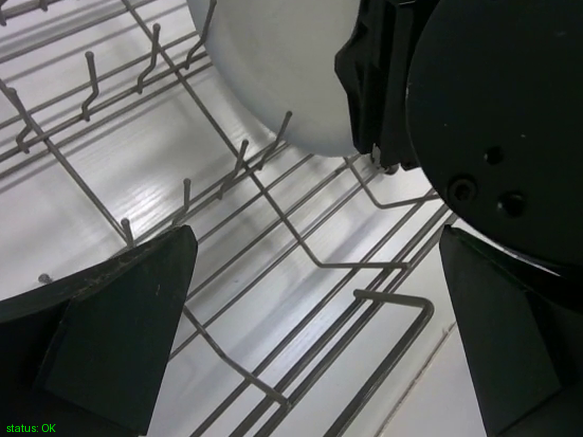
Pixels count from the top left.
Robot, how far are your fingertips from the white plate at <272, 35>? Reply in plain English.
The gap between the jaw tips and the white plate at <272, 35> is about 18.8 centimeters.

